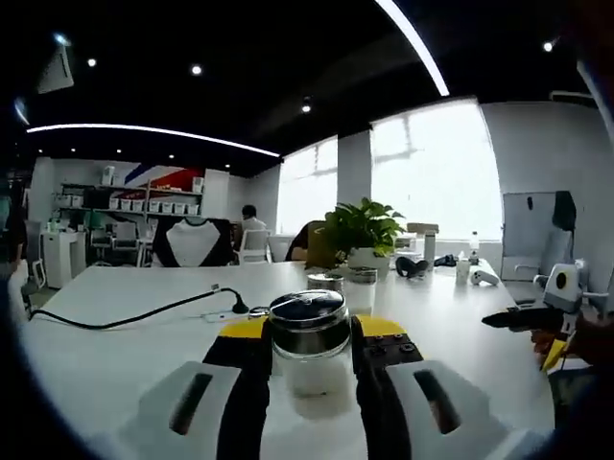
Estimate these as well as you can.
[request] What is the distance between the camera and the bottle at pixel [309, 335]?
[reply] 0.09 metres
[request] Distance of pixel [404, 198] from the lens?
[reply] 2.35 metres
[request] Pixel [455, 264]: less than 0.8 metres from camera? (Y/N)
[reply] N
[request] depth from camera for pixel [347, 183]
[reply] 2.97 metres
[request] camera to pixel [431, 128] distance pls
[reply] 2.04 metres
[request] Is pixel [415, 314] more distant from the camera than 0.18 metres? (Y/N)
[reply] Y
[request] In terms of depth, which comes first from the camera: pixel [287, 343] or pixel [468, 196]?
[reply] pixel [287, 343]
